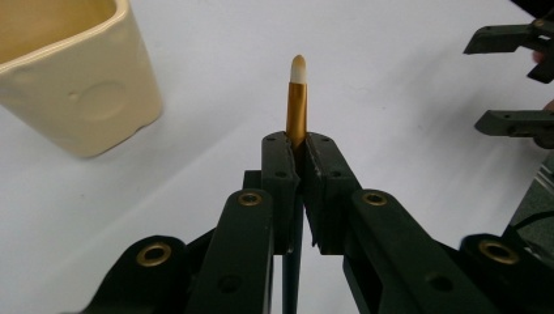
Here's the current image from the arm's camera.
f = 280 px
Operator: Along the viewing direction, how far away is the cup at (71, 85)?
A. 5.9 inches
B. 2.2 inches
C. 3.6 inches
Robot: A. 5.9 inches
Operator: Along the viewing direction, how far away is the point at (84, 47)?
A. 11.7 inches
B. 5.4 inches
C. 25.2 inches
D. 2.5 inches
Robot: B. 5.4 inches
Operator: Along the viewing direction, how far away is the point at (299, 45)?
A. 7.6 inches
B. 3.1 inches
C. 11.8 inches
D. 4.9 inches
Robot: C. 11.8 inches
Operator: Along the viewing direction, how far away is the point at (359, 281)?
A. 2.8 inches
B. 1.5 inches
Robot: A. 2.8 inches
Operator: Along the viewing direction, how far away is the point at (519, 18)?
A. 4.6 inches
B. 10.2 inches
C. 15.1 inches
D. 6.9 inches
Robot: C. 15.1 inches
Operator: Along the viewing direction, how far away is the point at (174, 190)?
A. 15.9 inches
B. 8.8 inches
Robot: B. 8.8 inches
